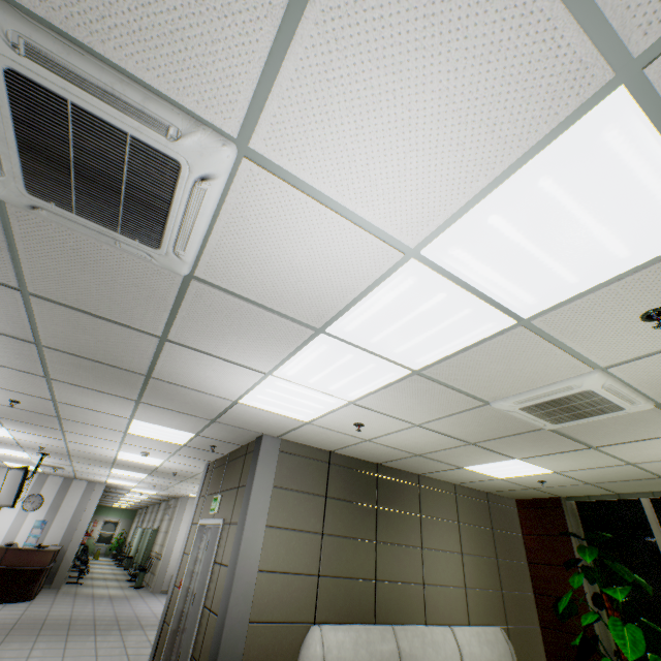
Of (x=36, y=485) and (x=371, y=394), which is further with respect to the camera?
(x=36, y=485)

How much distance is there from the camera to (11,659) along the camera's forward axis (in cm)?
527

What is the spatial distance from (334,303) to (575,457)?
4.47 metres

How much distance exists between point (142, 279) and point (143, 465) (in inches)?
322

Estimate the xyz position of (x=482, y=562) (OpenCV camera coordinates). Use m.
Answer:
(2.88, 4.38, 6.25)

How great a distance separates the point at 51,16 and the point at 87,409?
5.10 metres

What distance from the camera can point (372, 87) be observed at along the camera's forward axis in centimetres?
119

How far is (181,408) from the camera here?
4.41 metres

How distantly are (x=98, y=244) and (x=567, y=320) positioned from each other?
118 inches

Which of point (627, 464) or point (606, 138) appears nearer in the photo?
point (606, 138)

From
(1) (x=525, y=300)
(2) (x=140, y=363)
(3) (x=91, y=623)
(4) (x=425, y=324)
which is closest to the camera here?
(1) (x=525, y=300)

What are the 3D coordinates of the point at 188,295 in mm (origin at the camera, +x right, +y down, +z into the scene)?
(-1002, -244, 2332)

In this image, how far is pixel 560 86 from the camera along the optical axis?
1.14m

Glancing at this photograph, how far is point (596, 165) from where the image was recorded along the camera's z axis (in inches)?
52.9

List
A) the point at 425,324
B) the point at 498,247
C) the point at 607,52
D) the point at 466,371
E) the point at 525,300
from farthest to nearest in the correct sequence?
the point at 466,371, the point at 425,324, the point at 525,300, the point at 498,247, the point at 607,52

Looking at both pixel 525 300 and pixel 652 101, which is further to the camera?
pixel 525 300

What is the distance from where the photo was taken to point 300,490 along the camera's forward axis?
4.98 m

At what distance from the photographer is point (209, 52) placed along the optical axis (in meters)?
1.15

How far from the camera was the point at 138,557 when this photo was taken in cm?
1712

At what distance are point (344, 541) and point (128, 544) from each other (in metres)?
27.3

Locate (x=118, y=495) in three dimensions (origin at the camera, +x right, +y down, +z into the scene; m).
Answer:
(-10.89, 8.45, 16.95)

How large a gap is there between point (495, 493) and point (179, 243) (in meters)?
7.97

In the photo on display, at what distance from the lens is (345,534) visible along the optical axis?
5.06 metres
